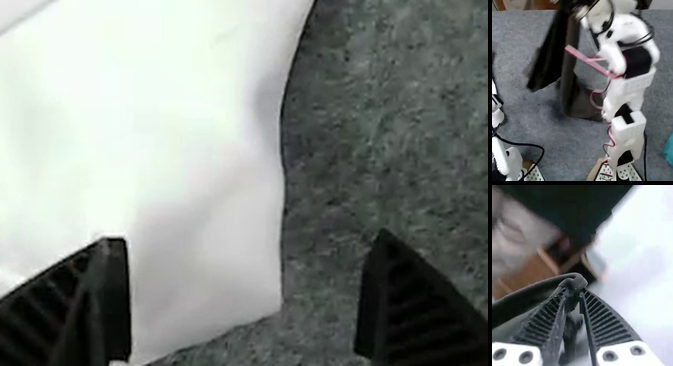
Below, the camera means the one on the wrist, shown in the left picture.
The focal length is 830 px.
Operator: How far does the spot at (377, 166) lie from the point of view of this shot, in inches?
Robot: 6.9 inches
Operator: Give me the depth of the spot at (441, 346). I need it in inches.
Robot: 4.2 inches
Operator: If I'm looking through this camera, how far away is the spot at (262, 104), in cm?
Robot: 14.7 centimeters
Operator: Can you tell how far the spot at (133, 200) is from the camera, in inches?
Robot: 5.7 inches
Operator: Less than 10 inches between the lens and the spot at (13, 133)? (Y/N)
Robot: Y
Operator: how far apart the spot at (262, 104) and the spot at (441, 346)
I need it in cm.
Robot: 5.6 centimeters
